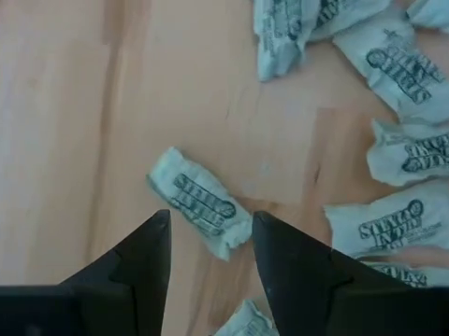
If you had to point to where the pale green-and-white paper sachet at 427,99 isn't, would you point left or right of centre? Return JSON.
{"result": "left"}
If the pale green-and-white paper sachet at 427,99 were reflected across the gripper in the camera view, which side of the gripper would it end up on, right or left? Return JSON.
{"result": "left"}
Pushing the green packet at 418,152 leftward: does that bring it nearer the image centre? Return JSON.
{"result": "yes"}
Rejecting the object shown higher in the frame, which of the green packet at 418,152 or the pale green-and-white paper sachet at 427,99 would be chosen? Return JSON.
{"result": "the green packet"}
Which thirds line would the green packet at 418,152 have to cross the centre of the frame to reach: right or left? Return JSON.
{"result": "left"}
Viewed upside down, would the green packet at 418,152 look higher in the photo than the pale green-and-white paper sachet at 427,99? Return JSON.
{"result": "yes"}
